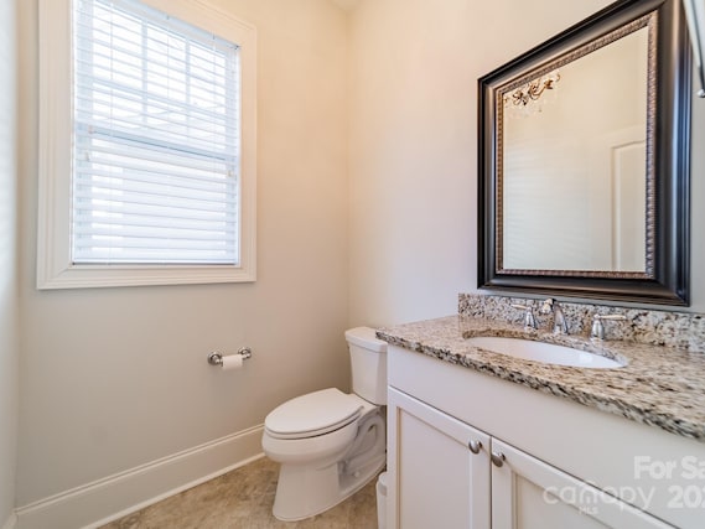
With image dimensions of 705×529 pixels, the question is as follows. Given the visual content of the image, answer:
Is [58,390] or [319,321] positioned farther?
[319,321]

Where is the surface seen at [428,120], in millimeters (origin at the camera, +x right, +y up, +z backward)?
(392, 738, -1548)

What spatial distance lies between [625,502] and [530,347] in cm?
53

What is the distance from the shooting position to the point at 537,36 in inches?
44.1

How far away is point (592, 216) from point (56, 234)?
78.8 inches

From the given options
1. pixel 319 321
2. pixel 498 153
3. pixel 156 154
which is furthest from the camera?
pixel 319 321

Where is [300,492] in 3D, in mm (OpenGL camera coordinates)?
(-222, -994, -1343)

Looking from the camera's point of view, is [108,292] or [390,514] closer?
[390,514]

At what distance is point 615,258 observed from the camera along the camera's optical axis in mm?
922

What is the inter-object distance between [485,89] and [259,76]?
1234 millimetres

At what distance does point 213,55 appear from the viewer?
1.64 metres

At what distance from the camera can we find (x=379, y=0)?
1.84 meters

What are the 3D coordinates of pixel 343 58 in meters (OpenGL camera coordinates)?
(-0.05, 1.41, -2.10)

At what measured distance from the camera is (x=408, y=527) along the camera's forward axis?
965 millimetres

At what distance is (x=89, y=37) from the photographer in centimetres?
134

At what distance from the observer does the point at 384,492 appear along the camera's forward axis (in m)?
1.14

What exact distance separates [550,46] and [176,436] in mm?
2311

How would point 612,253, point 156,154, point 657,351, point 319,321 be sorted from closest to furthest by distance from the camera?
1. point 657,351
2. point 612,253
3. point 156,154
4. point 319,321

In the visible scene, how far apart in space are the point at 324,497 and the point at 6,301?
56.5 inches

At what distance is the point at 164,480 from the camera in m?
1.49

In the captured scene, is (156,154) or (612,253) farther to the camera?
(156,154)

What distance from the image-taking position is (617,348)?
801 millimetres

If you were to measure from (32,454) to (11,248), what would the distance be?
80cm
